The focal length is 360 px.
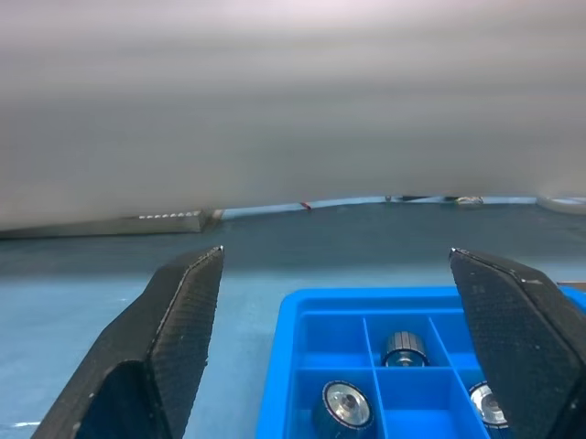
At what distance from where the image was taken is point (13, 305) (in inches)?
16.22

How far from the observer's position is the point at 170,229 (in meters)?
0.603

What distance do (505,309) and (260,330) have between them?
0.283 metres

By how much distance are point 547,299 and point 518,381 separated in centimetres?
1.8

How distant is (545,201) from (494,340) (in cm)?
65.7

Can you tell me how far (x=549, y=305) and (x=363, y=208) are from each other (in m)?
0.594

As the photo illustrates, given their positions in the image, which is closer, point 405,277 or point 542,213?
point 405,277

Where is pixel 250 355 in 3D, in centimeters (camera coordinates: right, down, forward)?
(-3.8, 11.3, 30.4)

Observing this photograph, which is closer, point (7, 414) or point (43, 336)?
point (7, 414)

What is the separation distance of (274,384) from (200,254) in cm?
13.8

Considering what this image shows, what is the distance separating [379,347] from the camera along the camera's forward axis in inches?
10.82

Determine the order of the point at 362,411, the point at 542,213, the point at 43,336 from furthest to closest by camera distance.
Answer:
the point at 542,213 > the point at 43,336 > the point at 362,411

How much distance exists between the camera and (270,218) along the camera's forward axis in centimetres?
64.2

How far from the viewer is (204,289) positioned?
0.284ft

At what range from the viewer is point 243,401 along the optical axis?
0.844 ft

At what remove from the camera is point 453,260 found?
0.103 meters

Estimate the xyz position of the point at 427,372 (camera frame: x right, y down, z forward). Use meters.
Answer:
(0.085, 0.097, 0.232)

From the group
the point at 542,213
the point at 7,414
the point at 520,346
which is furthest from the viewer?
the point at 542,213

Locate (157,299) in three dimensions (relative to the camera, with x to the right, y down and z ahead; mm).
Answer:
(-27, 15, 71)

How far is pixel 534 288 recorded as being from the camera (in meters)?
0.073

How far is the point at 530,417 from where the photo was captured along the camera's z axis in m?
0.069

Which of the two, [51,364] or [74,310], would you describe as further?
[74,310]
